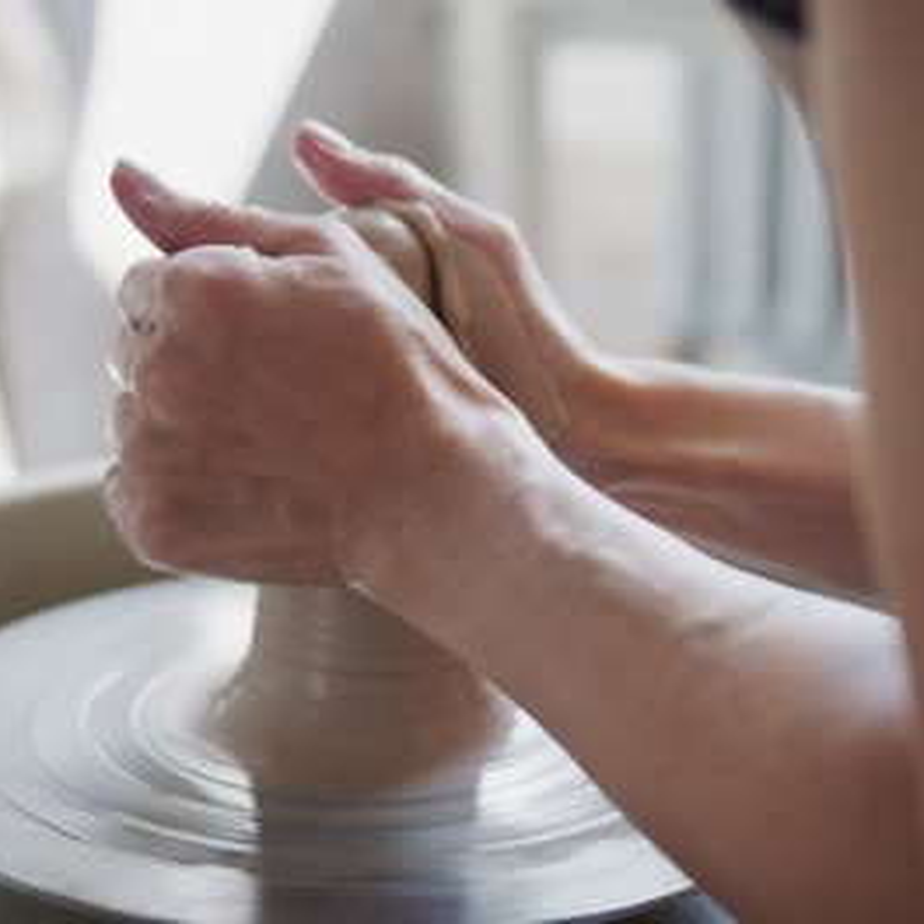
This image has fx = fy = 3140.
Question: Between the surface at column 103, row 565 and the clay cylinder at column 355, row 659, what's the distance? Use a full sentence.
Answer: Going straight from the surface at column 103, row 565 to the clay cylinder at column 355, row 659 covers 26.4 cm.

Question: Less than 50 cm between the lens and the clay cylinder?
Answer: No.

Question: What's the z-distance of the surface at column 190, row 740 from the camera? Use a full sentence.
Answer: The surface at column 190, row 740 lies at roughly 105.2 cm from the camera.

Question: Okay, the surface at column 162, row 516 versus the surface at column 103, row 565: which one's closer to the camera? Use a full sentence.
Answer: In the depth comparison of the surface at column 162, row 516 and the surface at column 103, row 565, the closer one is the surface at column 162, row 516.

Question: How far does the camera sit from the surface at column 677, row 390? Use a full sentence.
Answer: The z-distance from the camera to the surface at column 677, row 390 is 110.6 cm.

